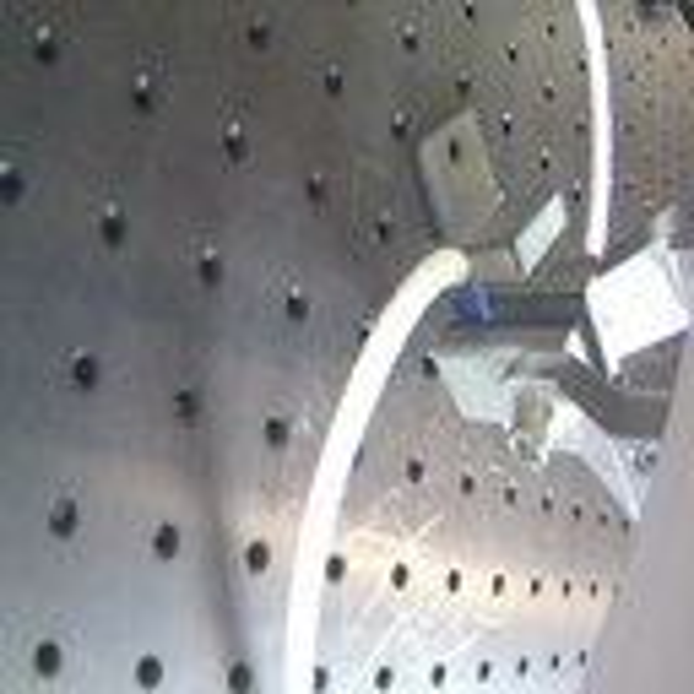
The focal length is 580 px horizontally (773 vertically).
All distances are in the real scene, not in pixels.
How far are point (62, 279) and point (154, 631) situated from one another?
60mm

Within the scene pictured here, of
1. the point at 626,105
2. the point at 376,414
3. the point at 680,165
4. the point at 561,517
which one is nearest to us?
the point at 376,414

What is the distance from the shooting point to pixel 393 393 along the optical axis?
0.16 metres

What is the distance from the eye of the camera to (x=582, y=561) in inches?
8.62

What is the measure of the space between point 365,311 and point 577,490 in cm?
11.8

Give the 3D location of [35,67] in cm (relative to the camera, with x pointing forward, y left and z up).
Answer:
(10.3, 6.4, 4.4)

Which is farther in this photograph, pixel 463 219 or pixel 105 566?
pixel 463 219

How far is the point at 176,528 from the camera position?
0.399 ft

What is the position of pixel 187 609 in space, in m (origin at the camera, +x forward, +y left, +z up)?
(0.122, 0.035, -0.044)

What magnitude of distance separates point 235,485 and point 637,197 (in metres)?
0.22

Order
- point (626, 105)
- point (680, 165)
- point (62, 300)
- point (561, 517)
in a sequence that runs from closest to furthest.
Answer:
point (62, 300) < point (561, 517) < point (626, 105) < point (680, 165)

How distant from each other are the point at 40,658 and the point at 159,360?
5.5 centimetres

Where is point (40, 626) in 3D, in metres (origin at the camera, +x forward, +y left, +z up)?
(0.103, 0.062, -0.042)

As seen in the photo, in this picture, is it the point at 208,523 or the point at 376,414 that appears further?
the point at 376,414

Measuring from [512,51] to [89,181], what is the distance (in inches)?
6.14

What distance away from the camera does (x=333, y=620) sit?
0.15 meters

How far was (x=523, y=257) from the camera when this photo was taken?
6.00 inches

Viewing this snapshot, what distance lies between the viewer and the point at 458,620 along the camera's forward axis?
17.4cm

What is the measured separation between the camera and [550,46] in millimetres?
210

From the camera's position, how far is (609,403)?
0.316 feet

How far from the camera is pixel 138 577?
0.12m

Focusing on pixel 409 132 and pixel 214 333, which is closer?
pixel 214 333

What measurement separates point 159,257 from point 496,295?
0.08 m
